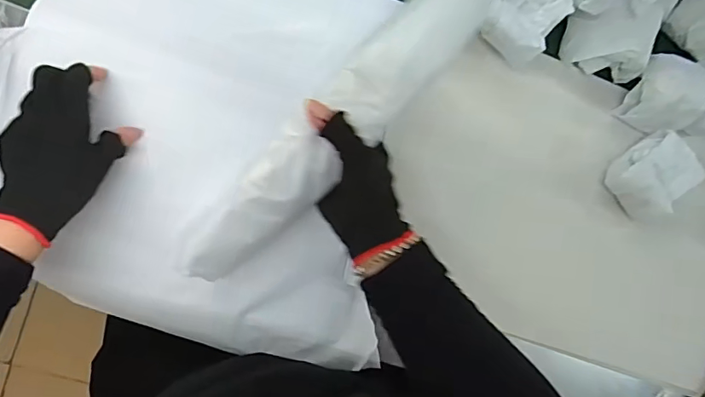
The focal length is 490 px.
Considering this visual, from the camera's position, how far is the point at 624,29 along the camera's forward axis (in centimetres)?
55.9

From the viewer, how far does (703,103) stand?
594 millimetres

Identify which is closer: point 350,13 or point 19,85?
point 19,85

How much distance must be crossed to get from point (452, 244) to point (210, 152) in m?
0.390

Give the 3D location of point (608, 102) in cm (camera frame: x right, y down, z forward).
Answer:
(30.2, -11.5, 62.8)

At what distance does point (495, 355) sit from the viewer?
0.391 m

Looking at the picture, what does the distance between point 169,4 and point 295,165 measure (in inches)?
9.73

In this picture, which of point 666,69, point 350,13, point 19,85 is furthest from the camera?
point 666,69

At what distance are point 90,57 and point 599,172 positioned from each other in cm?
59.0

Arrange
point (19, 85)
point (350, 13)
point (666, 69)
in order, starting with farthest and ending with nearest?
point (666, 69), point (350, 13), point (19, 85)

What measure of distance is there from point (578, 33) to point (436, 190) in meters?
0.256

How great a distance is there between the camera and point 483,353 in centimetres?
39.3

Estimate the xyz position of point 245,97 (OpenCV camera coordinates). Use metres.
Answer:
(-0.120, -0.112, 0.534)

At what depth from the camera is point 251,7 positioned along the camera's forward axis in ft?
1.735

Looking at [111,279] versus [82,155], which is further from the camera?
[111,279]

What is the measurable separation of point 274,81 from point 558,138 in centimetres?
37.0

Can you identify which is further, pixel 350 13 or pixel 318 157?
pixel 350 13

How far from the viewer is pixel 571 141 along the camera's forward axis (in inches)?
25.73

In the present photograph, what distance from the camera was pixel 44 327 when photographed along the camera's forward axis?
110.8cm

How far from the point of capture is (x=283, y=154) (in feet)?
1.333

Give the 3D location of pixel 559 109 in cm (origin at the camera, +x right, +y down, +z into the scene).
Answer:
(25.3, -11.1, 64.5)

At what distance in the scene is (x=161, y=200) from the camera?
1.593 ft

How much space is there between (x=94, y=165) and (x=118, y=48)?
15.0cm
